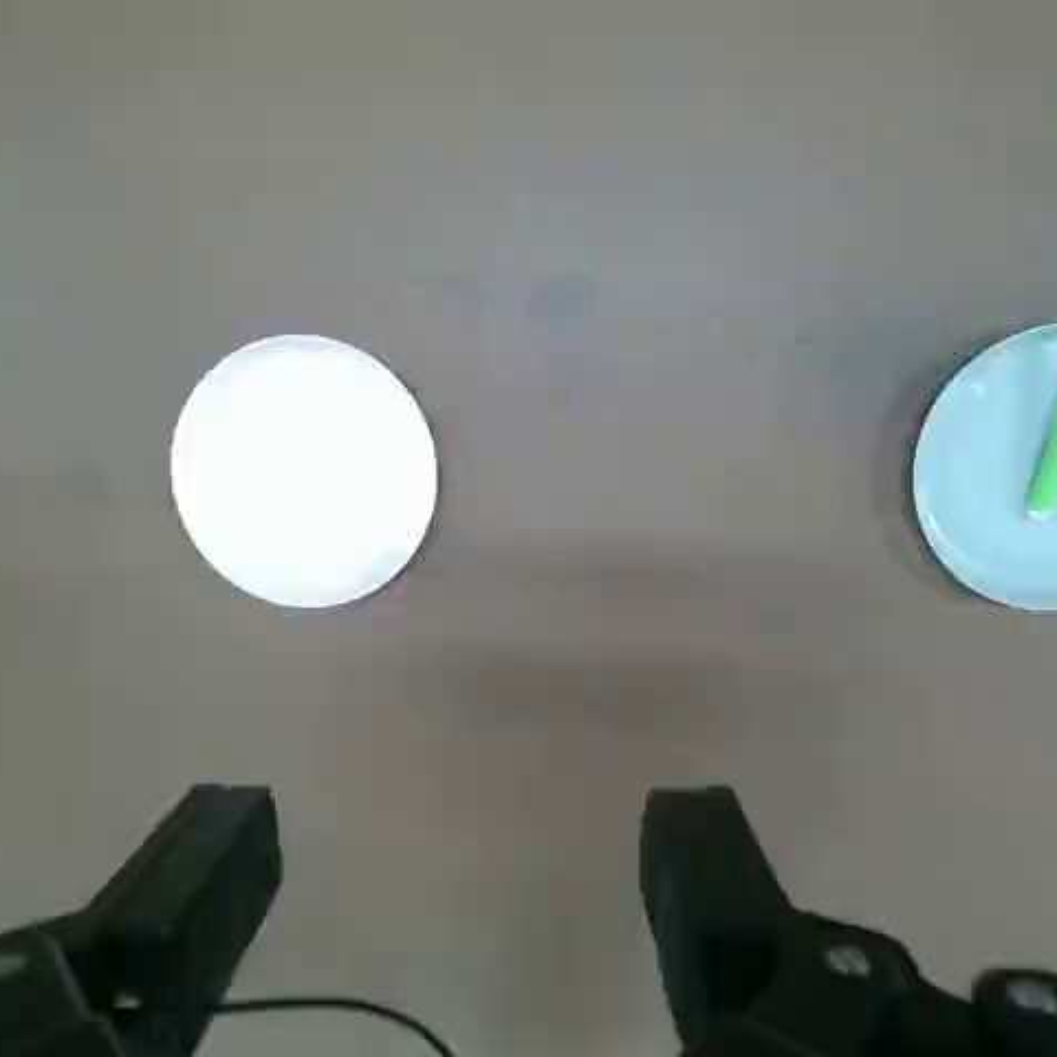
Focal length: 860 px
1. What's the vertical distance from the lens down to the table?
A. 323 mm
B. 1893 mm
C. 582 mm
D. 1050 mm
C
